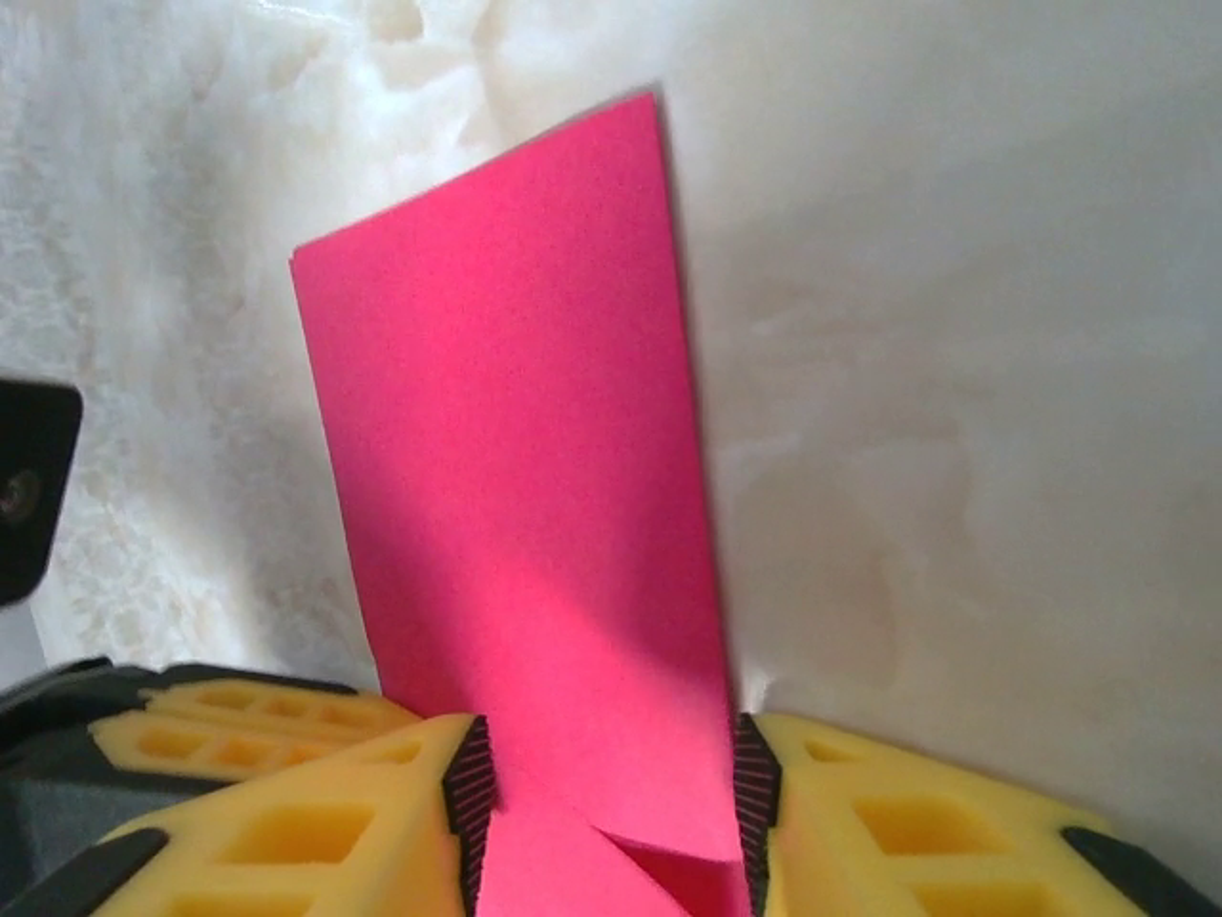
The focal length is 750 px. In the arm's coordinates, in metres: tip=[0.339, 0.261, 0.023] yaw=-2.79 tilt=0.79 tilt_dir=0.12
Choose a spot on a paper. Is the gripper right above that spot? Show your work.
Paper: at (493, 323)
Where the gripper would land: (676, 710)
Offset right in the picture ≈ -0.035 m
Offset up in the picture ≈ 0.050 m
Picture right, in the arm's axes = (cos(yaw), sin(yaw)) = (cos(-2.79), sin(-2.79)) = (-0.939, -0.344)
Picture up, in the arm's axes = (-sin(yaw), cos(yaw)) = (0.344, -0.939)
Move = offset right × picture right + offset up × picture up = -0.035 × (-0.939, -0.344) + 0.050 × (0.344, -0.939) = (0.050, -0.035) m
Target = tip + move = (0.339, 0.261) + (0.050, -0.035) = (0.389, 0.226) m
Distance to move = √(0.050² + (-0.035)²) = 0.061 m
Lined up (within 0.02 m)? 0.061 ≥ 0.02, so no
